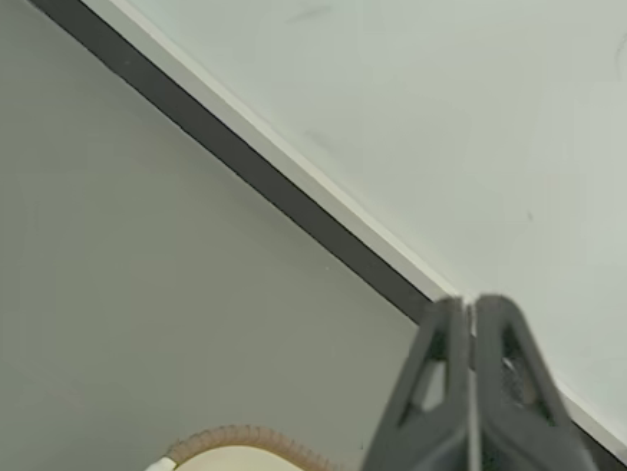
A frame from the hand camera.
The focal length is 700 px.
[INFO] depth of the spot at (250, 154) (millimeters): 751
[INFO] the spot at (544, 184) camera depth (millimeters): 650
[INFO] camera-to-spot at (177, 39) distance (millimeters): 711
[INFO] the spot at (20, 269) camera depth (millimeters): 585
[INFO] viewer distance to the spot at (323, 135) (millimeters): 712
